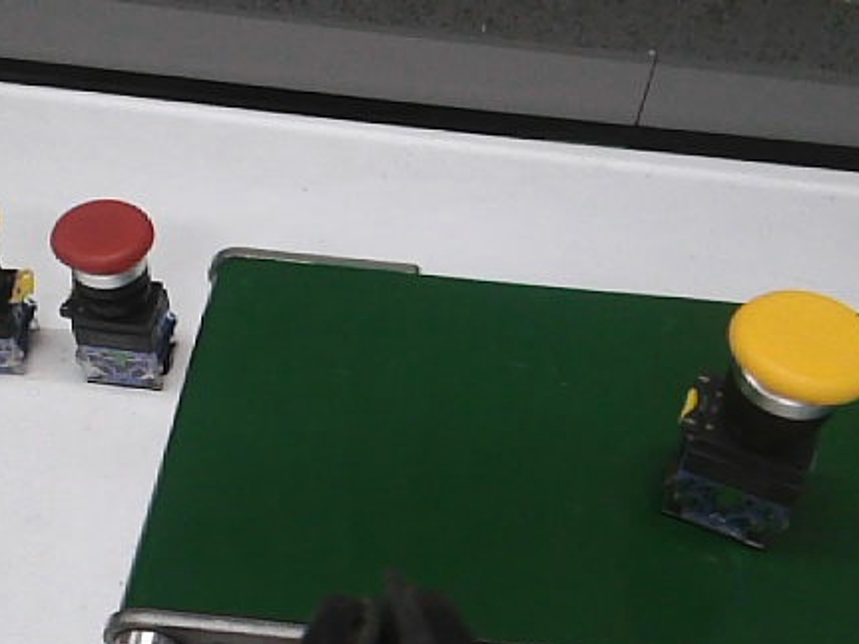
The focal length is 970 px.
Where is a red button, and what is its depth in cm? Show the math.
Pixel: (102, 238)
Opposite edges: (52, 237), (154, 237)
Size in the image = 154 - 52 = 102 px
True size: about 3.7 cm
Depth = focal length * true size / size in the image = 970 * 3.7 / 102 = 35.2 cm
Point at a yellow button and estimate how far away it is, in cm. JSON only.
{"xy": [802, 343], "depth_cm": 26.5}
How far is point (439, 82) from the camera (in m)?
0.53
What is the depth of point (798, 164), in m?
0.54
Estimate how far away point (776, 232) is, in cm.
49.8
